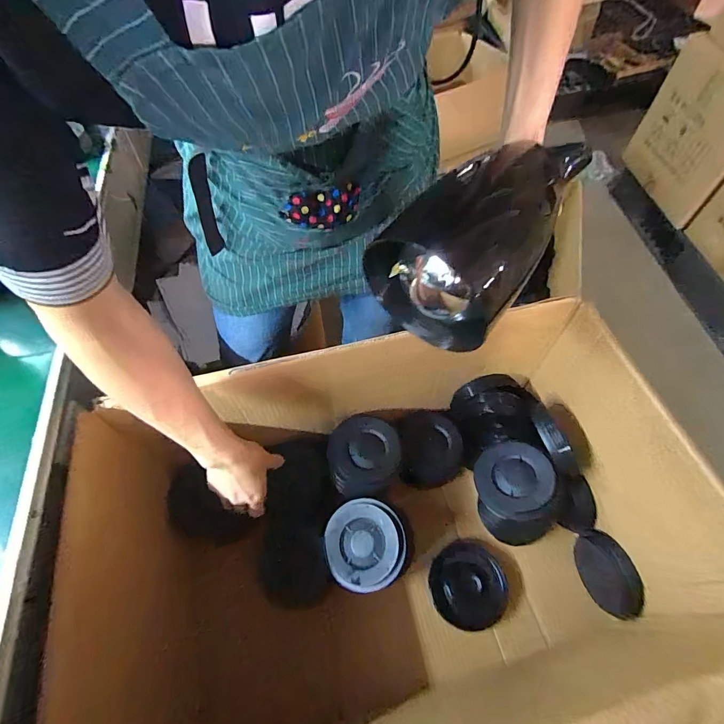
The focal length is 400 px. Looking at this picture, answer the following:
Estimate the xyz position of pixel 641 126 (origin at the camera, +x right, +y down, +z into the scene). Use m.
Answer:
(1.053, -0.886, 1.491)

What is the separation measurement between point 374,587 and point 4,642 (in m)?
0.40

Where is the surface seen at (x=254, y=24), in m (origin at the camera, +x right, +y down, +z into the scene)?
(-0.050, -0.155, 0.182)

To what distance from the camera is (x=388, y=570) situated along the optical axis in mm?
558

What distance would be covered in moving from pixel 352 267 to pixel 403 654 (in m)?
0.60

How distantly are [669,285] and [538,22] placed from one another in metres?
1.49

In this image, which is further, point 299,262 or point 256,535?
point 256,535

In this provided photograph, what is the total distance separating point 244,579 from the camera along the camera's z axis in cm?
63.6

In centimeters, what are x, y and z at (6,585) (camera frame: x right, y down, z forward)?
(-31.2, 19.6, 34.7)

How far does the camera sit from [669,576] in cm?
52.9

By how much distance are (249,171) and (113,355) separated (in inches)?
9.97

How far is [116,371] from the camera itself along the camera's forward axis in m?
0.33

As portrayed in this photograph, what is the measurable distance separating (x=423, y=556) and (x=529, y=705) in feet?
0.81

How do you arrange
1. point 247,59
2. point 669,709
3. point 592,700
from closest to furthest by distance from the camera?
1. point 247,59
2. point 669,709
3. point 592,700

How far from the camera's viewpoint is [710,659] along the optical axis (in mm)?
476

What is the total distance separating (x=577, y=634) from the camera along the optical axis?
0.61 meters

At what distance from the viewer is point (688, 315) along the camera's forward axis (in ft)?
4.69

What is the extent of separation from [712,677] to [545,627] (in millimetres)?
211

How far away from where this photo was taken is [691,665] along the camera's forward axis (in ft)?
1.63

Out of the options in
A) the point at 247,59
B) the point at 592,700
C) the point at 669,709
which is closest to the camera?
the point at 247,59

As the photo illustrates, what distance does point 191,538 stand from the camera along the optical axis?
0.62 metres

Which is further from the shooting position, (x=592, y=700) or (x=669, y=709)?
(x=592, y=700)
